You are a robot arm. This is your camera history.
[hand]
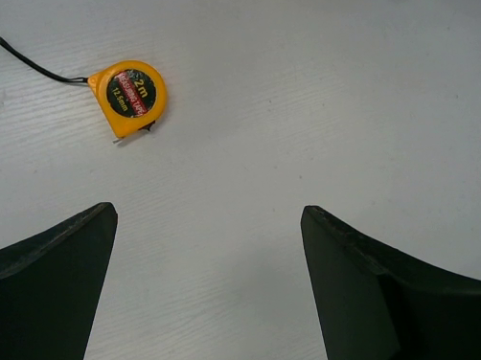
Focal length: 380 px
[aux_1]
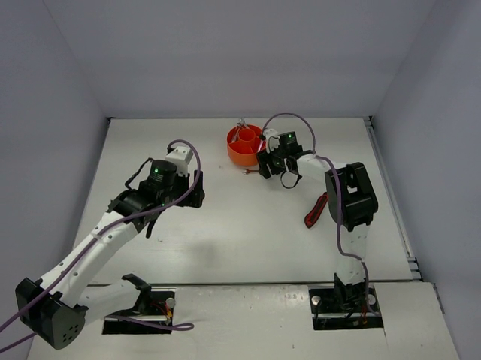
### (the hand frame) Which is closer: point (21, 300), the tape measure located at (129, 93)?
Between point (21, 300) and the tape measure located at (129, 93), the one closer to the camera is point (21, 300).

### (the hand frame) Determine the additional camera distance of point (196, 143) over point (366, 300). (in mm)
The depth of point (196, 143) exceeds that of point (366, 300) by 241 millimeters.

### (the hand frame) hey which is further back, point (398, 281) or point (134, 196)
Measured from the camera, the farther of point (398, 281) and point (134, 196) is point (134, 196).

